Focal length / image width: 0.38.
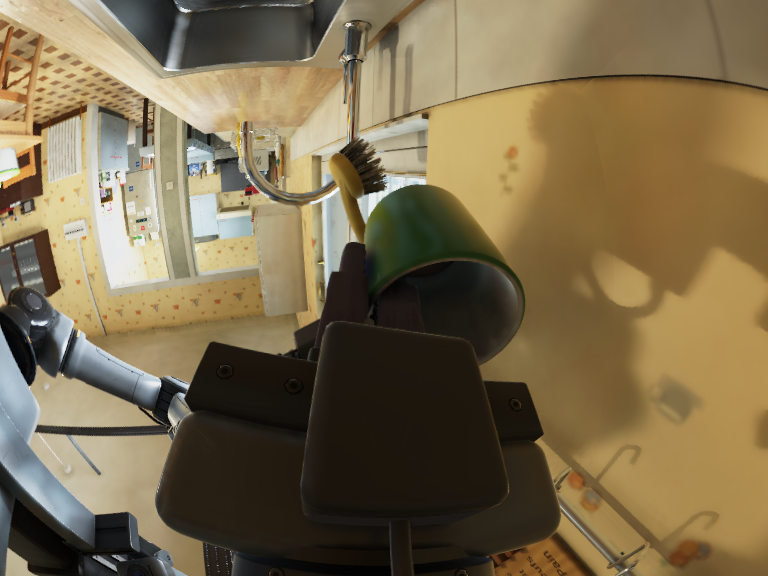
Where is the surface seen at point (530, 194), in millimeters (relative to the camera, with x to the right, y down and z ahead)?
(138, -88, 243)

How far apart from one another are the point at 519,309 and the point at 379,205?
0.105 metres

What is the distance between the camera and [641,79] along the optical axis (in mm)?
110

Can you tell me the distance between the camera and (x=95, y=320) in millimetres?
2486

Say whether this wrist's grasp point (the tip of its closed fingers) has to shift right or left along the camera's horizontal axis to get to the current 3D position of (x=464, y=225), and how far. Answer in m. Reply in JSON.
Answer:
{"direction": "right", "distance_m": 0.045}

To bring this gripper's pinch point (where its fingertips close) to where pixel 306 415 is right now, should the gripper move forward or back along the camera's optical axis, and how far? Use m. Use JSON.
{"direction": "back", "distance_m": 0.098}

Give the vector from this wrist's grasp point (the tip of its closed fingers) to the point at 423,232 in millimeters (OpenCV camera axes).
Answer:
(24, -13, -35)

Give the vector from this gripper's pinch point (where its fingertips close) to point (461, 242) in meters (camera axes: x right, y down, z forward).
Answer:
(0.038, -0.007, -0.045)

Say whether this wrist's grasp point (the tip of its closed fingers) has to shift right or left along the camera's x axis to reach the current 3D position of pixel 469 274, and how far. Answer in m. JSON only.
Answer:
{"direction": "right", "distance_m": 0.065}

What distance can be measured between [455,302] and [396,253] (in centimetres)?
8.4

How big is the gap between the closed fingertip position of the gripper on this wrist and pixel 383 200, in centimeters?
5.0

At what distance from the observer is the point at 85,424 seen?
1369 mm

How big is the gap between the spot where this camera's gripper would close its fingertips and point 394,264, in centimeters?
4.5

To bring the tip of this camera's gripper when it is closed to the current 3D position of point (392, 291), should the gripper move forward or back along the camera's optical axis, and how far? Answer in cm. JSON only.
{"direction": "back", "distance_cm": 3.6}

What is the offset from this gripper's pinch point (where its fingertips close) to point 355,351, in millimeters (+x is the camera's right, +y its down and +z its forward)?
(3, 22, -107)

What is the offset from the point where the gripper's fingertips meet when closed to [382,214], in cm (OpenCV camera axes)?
(0.7, -3.1, 0.6)

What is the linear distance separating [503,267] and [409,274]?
113mm

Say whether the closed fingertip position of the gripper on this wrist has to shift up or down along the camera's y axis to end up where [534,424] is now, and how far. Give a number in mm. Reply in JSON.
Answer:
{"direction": "down", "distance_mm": 50}

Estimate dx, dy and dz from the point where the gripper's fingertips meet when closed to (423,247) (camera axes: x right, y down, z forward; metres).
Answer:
(0.023, -0.005, -0.045)

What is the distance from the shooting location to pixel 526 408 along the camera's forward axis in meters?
0.074
